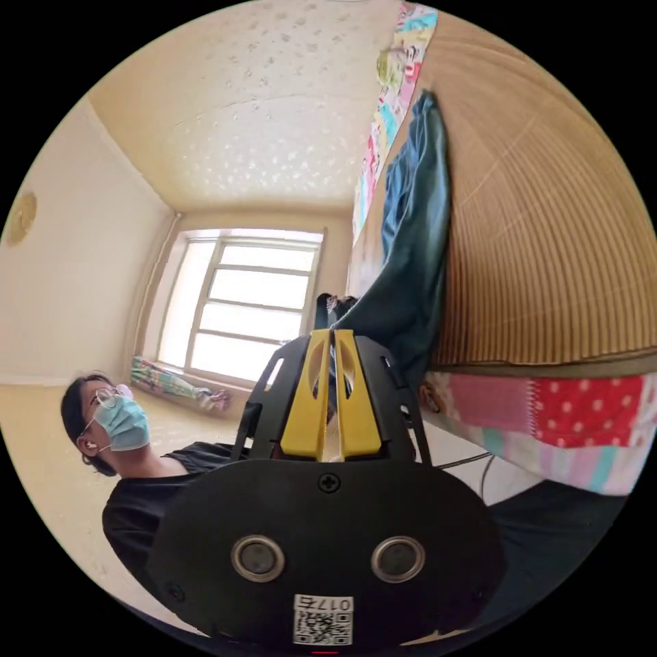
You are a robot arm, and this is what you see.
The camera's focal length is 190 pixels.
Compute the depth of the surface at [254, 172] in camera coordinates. 64.5 in
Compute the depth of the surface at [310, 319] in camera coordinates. 89.2 in
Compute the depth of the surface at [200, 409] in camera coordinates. 75.8 in
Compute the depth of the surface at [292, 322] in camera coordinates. 94.5 in
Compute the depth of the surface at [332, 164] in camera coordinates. 59.0 in
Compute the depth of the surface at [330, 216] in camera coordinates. 90.6 in
